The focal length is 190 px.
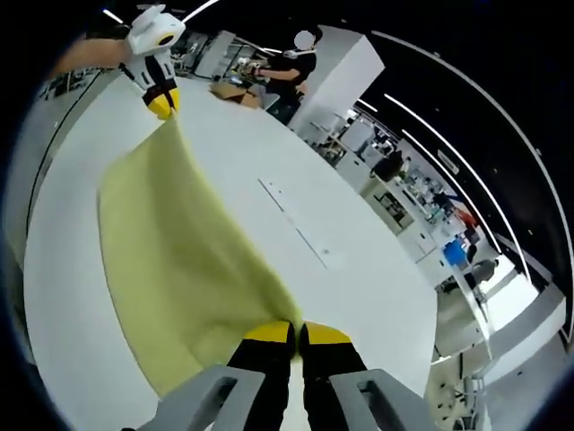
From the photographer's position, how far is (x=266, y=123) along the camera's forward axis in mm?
925

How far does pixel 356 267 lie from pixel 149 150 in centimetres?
47.9

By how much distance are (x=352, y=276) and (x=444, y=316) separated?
2841 millimetres

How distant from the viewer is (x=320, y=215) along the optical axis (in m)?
0.526

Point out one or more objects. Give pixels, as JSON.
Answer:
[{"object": "garment", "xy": [179, 270]}]

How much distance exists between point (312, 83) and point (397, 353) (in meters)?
3.133

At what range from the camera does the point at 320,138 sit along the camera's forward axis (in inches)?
101.71

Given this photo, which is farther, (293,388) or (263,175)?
(263,175)

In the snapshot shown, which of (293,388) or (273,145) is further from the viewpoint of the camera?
(273,145)

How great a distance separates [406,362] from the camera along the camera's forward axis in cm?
31.0

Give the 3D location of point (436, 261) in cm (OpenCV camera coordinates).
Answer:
(158.5, 33.4, 168.4)

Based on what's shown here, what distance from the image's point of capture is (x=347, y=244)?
19.74 inches

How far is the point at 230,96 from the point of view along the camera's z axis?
920 mm

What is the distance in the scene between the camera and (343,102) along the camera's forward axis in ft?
8.621

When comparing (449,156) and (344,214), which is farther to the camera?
(449,156)

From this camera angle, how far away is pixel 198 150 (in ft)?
1.387

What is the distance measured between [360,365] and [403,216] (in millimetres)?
4718

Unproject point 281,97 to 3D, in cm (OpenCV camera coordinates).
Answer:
(-11.0, -109.0, 126.0)
